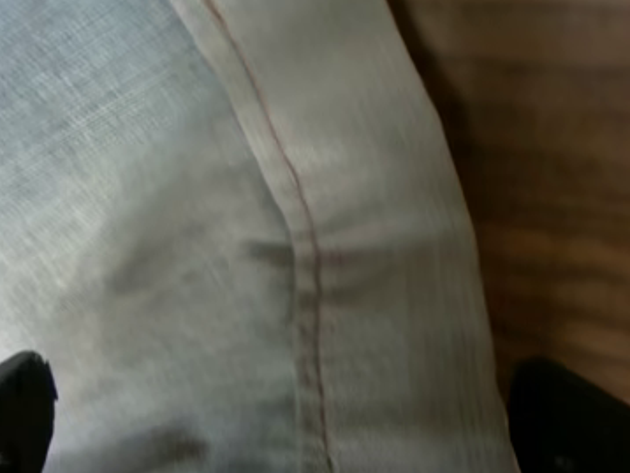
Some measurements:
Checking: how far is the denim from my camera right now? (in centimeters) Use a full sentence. In camera coordinates, the denim has a depth of 13.3 centimeters.
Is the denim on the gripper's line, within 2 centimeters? no
